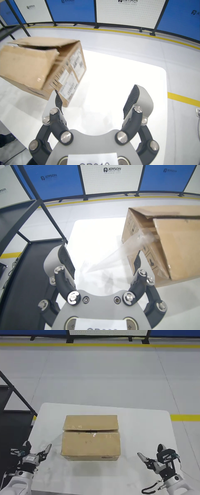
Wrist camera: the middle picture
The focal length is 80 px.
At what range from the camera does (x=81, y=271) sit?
0.30m

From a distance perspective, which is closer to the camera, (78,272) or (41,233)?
(78,272)

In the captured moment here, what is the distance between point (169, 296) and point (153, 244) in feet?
0.72

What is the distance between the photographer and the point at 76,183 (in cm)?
181.5

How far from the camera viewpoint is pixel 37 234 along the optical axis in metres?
1.34

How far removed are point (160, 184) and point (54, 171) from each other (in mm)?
2694

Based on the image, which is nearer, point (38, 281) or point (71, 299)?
point (71, 299)

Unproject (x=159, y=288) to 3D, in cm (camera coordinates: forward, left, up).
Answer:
(24.7, -20.3, -14.2)

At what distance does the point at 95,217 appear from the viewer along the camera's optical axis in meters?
1.60

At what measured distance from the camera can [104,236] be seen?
1.321ft

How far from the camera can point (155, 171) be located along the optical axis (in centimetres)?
161.5

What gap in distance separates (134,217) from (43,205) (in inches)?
20.94

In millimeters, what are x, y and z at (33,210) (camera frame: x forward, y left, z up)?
(364, 356, 194)

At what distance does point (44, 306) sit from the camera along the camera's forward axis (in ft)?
0.20

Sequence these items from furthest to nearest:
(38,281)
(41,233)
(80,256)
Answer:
(41,233) > (38,281) > (80,256)

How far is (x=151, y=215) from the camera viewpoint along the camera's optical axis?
16.1 centimetres

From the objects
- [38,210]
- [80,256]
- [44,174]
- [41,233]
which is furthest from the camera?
[38,210]

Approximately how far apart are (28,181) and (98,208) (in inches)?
64.04

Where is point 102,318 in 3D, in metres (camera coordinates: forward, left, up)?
(0.048, -0.001, -0.048)

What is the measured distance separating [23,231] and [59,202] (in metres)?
1.28

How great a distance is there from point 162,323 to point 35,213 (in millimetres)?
2733

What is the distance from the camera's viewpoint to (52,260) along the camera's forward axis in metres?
0.09

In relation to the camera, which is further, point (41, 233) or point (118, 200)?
point (118, 200)
